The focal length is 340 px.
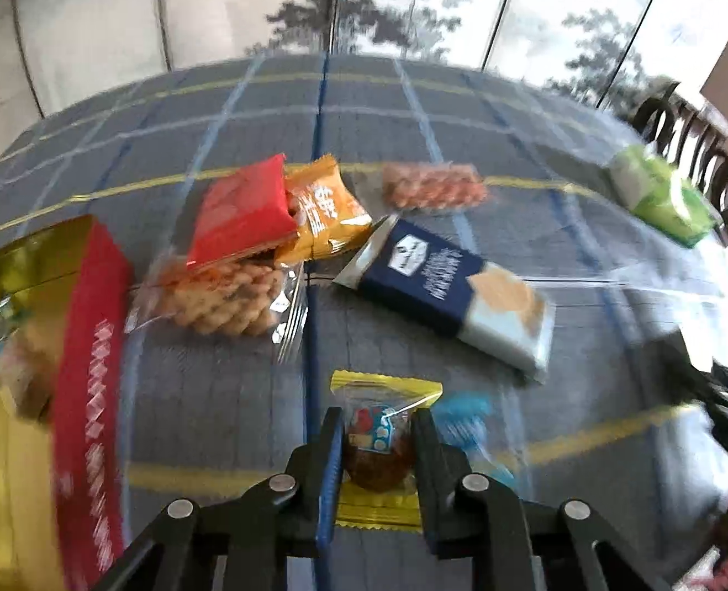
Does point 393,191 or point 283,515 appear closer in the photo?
point 283,515

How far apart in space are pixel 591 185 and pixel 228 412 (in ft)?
1.30

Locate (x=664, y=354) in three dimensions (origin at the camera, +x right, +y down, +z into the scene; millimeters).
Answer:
(238, 39, 188)

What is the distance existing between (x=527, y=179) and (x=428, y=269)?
17.9 cm

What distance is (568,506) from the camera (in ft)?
0.18

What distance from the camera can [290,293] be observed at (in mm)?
175

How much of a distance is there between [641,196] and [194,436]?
0.44m

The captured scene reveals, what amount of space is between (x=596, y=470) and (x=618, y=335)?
103mm

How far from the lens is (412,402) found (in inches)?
4.41

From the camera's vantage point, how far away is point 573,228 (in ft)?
0.82

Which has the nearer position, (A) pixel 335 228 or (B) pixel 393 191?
(A) pixel 335 228

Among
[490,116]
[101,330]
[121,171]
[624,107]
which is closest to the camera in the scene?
[101,330]

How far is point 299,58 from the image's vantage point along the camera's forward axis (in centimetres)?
41.7

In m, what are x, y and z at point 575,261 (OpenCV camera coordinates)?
(0.163, -0.031, 0.226)

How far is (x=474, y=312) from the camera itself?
17.2 centimetres

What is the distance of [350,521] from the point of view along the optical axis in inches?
3.60

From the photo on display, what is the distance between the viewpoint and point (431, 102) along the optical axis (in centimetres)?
34.9
